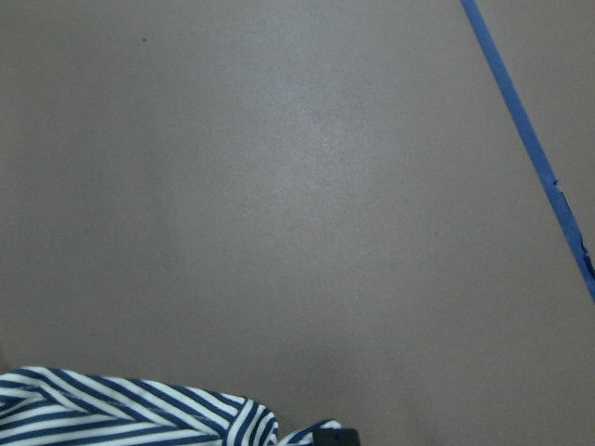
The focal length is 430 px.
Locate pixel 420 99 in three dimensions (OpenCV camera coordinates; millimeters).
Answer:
(75, -75, 265)

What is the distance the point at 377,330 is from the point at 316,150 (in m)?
0.11

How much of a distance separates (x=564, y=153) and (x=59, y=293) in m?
0.29

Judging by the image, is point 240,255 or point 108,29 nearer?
point 240,255

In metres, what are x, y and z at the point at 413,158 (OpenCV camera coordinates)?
(0.067, -0.037, 0.251)

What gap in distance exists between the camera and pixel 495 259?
0.23 metres

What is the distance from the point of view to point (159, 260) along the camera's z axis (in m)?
0.22

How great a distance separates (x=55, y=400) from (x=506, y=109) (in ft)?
0.95

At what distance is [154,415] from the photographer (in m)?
0.20

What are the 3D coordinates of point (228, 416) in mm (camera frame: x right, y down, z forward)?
(-32, 88, 194)

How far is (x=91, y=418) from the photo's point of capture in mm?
192

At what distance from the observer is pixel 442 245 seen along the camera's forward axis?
23.4cm

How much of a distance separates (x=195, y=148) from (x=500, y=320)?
190 millimetres

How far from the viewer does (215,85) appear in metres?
0.26

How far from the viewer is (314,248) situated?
230 millimetres

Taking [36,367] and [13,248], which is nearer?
[36,367]

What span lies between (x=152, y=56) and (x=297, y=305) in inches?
6.98

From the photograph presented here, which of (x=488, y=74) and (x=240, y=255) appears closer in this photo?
(x=240, y=255)

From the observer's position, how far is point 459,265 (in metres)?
0.23

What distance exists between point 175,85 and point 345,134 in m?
0.11

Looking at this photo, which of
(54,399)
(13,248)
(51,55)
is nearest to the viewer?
(54,399)

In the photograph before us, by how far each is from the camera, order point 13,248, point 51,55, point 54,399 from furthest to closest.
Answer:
point 51,55, point 13,248, point 54,399

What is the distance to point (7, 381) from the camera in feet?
0.63
